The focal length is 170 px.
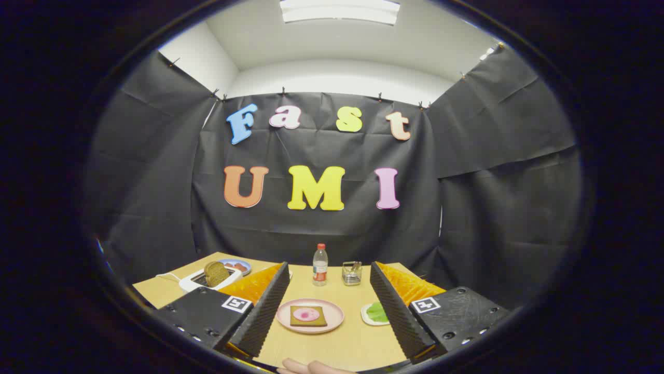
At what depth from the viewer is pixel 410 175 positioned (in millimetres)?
1093

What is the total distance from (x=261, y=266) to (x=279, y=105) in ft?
4.11

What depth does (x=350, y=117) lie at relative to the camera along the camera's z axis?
3.653 feet

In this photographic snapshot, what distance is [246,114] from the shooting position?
39.92 inches

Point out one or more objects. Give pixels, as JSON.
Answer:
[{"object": "bright ceiling light panel", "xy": [340, 10]}, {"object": "light wooden table", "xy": [336, 343]}]

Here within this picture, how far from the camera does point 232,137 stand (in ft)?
3.23

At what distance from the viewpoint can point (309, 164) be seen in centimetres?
104.8

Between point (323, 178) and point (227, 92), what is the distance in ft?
4.56

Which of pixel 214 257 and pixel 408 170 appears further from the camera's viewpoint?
pixel 408 170

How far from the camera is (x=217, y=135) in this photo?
36.94 inches

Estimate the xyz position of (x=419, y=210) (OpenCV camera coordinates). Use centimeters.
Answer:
(57.0, 16.0, 104.7)

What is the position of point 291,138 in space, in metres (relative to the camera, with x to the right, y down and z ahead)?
(-0.304, -0.395, 1.045)

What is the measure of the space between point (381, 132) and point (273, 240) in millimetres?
1121

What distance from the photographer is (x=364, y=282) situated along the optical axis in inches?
25.62

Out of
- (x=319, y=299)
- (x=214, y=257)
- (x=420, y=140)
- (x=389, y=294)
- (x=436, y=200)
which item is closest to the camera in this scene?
(x=389, y=294)

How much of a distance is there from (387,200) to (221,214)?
1.10m

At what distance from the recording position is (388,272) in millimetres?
117
